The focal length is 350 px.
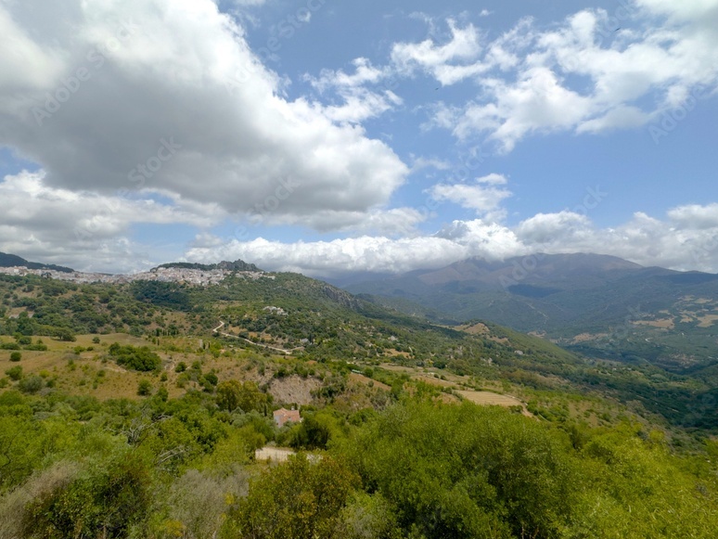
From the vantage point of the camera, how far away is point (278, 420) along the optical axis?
4823 cm

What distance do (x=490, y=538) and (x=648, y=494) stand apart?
382 inches

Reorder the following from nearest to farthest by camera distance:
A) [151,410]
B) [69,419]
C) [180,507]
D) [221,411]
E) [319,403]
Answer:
[180,507] < [69,419] < [151,410] < [221,411] < [319,403]

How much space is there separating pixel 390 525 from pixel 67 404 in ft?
135

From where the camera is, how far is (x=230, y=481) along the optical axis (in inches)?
606

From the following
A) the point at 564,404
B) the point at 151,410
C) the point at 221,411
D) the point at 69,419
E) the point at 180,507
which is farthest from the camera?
the point at 564,404

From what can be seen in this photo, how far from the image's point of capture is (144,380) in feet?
161

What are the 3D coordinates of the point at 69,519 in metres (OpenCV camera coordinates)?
(-9.24, 8.03, 10.36)

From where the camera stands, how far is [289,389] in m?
61.1

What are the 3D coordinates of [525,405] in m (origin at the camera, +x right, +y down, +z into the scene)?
(32.60, 28.29, 74.24)

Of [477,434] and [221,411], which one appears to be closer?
[477,434]

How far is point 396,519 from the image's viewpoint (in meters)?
12.2

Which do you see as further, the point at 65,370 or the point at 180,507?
the point at 65,370

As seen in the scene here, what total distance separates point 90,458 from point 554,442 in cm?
1736

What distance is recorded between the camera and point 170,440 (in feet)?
68.0

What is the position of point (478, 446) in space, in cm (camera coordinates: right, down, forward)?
(467, 736, 1480)

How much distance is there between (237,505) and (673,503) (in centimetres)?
1464

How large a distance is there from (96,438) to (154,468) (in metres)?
3.17

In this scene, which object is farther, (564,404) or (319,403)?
(564,404)

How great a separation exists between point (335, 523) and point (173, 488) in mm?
6443

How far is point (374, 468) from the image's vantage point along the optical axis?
50.7 feet

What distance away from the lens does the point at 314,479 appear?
13193mm

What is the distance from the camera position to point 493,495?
1245cm
